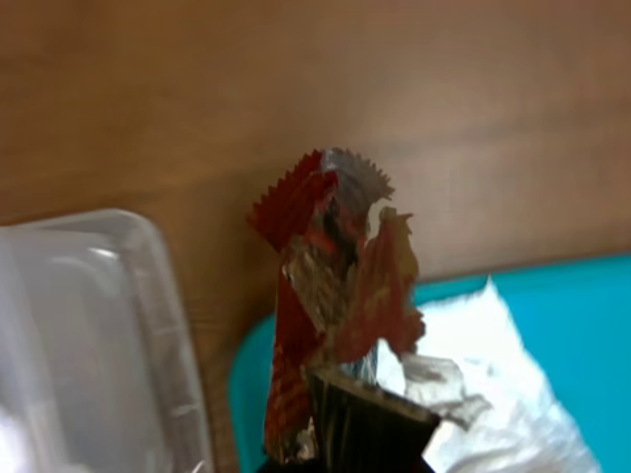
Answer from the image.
From where the picture was taken, point x=51, y=100 is about 25.1 centimetres away.
Measured from the camera, point x=91, y=58 is 24.7 centimetres away.
In this image, the depth of point x=157, y=237 is roughly 24.8 centimetres.
The actual distance between point x=623, y=376 and point x=51, y=100 is close to 35.7 centimetres.
The image puts point x=547, y=95 at a depth of 22.2 centimetres.
